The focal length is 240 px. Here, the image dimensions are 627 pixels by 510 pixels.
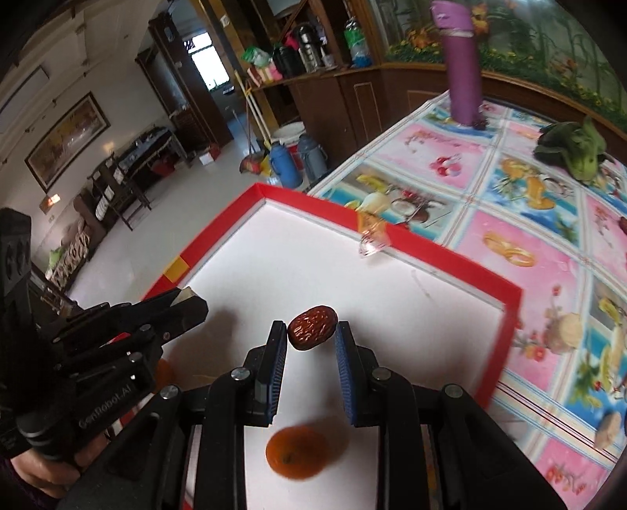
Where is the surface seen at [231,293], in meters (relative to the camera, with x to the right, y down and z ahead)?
(-0.068, 0.024, 0.197)

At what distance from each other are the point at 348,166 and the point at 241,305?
0.193 metres

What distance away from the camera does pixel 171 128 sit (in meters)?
3.322

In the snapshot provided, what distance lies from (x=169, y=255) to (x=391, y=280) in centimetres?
193.3

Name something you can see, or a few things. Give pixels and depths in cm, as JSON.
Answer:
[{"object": "wrinkled red date", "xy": [312, 328], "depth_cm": 11.8}, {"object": "orange", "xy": [298, 451], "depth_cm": 9.1}, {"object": "patterned tablecloth", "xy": [510, 196], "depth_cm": 18.0}]

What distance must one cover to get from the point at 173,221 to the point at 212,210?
0.531 m

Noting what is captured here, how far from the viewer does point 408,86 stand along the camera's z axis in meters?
0.899

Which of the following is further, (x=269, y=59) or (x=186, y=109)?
(x=186, y=109)

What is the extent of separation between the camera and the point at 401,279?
0.539ft

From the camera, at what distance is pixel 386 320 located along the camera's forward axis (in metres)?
0.150

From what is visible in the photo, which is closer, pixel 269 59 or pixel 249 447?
pixel 249 447

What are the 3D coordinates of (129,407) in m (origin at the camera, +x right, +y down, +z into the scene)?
(-0.074, 0.058, 0.064)

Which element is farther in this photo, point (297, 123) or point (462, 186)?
point (297, 123)

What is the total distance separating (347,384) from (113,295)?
8.141 feet

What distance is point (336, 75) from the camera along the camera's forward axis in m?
0.974

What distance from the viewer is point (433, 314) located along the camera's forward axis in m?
0.143

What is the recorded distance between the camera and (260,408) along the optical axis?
0.220 ft

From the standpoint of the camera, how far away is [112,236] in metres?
2.642
